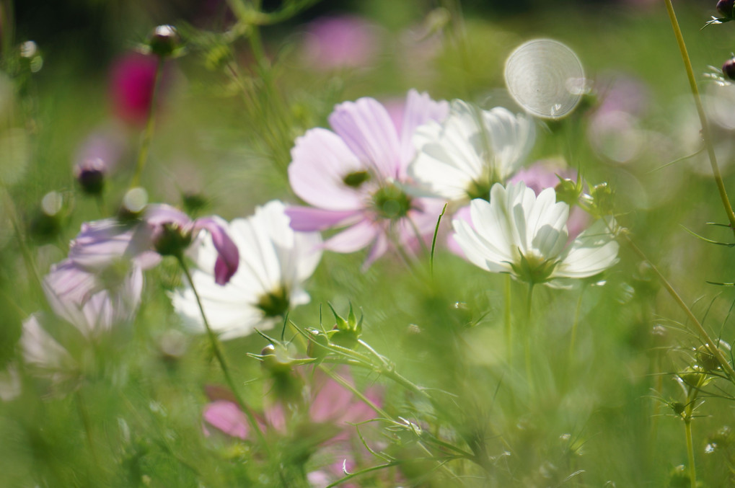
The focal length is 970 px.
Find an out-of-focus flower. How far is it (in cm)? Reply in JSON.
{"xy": [363, 176], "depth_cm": 44.1}
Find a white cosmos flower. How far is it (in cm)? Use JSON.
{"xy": [532, 237], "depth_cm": 35.7}
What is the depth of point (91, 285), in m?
0.449
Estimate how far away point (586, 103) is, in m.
0.531
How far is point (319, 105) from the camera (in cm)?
64.3
